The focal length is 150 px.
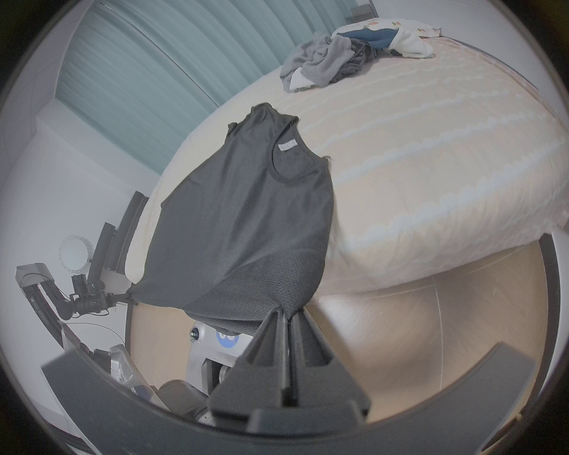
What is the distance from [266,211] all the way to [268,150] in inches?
5.36

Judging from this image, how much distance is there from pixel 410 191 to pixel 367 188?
4.4 centimetres

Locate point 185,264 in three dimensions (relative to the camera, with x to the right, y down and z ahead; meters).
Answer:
(-0.201, 0.075, 0.278)

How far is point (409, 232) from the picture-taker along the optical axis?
0.123 meters

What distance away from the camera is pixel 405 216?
122mm

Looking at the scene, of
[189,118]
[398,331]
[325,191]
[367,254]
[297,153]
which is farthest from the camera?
[189,118]

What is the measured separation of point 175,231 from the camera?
1.189 feet

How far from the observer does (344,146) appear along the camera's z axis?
18.9 centimetres

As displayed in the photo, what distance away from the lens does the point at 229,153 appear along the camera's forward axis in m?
0.358

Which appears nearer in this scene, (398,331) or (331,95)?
(331,95)

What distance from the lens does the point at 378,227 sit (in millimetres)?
134

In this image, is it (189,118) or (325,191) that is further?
(189,118)

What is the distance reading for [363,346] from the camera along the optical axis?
372 mm

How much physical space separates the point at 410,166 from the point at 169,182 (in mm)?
995

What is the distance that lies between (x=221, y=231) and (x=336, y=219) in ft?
0.595

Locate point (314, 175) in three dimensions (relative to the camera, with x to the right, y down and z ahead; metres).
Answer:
(0.038, -0.066, 0.187)

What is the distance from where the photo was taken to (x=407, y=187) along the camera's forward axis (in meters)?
0.126

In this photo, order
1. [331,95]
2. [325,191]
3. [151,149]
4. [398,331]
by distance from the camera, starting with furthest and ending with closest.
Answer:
[151,149] > [398,331] > [331,95] > [325,191]

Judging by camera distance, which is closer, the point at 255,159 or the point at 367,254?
the point at 367,254

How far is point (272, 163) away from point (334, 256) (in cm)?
17.7

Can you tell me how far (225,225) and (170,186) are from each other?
0.656m

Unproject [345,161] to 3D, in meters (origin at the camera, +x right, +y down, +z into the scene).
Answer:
(0.078, -0.083, 0.178)

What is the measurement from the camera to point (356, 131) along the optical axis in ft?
0.622
